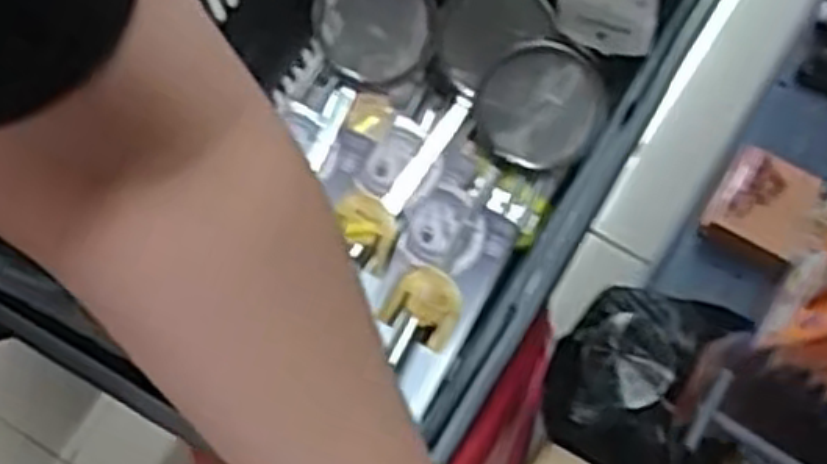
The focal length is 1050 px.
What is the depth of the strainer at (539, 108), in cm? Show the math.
Opposite edges: (471, 106), (609, 105)
True size ≈ 10.5 cm
Size in pixels = √((609 - 471)² + (106 - 105)²) = 138 px
Distance from the camera = focal length · true size / size in pixels = 1050 · 10.5 / 138 = 79.9 cm
